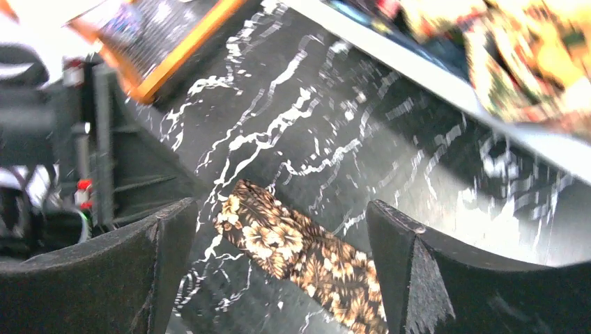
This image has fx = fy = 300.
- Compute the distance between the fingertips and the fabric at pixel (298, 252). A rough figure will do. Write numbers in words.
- Five inches.
